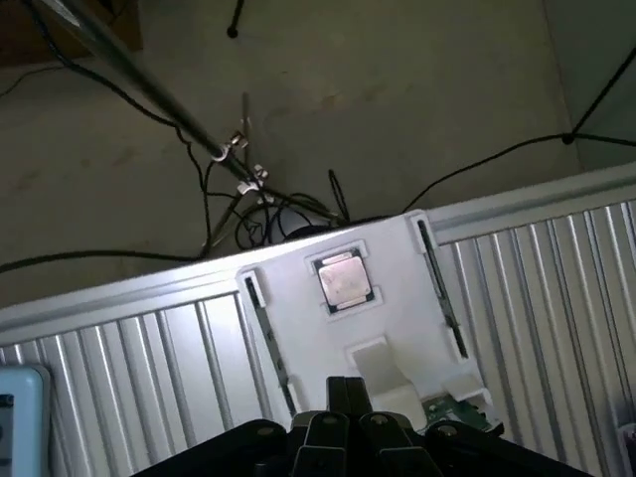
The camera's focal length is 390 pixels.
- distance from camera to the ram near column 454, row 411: 0.34 m.
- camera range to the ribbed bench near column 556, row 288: 0.39 m.
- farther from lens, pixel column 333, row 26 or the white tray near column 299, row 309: Pixel column 333, row 26.
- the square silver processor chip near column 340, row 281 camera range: 0.37 m.
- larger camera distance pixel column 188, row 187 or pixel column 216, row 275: Pixel column 188, row 187.
